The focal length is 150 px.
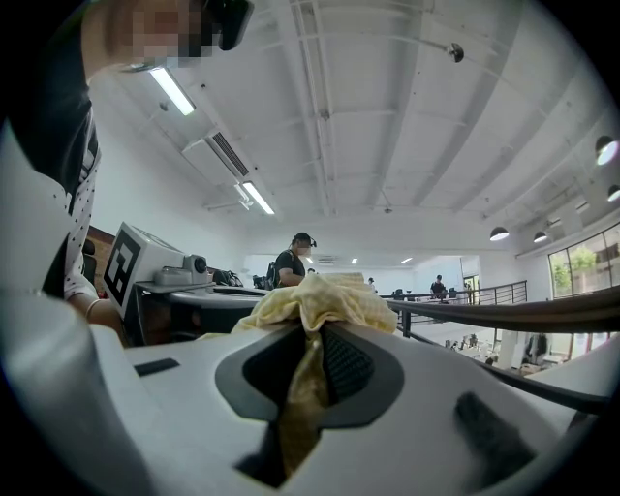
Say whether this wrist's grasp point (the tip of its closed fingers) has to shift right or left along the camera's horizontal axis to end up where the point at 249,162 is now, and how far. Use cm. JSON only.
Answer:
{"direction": "left", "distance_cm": 129.6}

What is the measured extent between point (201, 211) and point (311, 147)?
3.083m

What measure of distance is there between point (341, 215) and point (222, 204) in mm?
3456

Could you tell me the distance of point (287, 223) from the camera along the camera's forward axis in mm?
4854

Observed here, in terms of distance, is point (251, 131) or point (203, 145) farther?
point (251, 131)

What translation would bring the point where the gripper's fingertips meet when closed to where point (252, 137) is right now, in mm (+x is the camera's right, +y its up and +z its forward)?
(-1109, 2070, 2045)

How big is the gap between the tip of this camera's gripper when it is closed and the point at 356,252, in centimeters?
453.2

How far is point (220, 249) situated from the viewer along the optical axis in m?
3.880

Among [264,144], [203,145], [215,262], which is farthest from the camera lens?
[215,262]

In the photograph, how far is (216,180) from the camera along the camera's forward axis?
2.340m

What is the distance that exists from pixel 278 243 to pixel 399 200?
4048 millimetres

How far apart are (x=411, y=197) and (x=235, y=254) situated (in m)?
5.736

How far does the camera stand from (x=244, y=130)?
6.569 feet

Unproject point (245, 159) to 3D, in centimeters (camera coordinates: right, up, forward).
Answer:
(-132.6, 173.0, 242.3)

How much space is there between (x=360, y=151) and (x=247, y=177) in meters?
2.332

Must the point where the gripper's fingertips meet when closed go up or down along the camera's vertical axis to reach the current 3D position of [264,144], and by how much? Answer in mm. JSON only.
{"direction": "up", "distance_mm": 2011}

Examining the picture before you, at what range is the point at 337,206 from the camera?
4243mm

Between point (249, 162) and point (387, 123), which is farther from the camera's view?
point (249, 162)

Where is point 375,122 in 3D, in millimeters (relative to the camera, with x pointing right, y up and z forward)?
(1021, 2119, 1900)

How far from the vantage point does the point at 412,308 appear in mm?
875

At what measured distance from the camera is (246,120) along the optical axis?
183.6cm

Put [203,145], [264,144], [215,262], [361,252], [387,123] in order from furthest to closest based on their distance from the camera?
[361,252]
[215,262]
[264,144]
[387,123]
[203,145]

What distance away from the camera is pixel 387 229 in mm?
4302

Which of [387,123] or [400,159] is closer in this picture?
[387,123]

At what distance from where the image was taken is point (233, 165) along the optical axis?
1.987m

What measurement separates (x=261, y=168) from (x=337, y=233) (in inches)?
113.82

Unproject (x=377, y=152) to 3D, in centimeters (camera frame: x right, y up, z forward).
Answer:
(126.2, 193.5, 250.2)
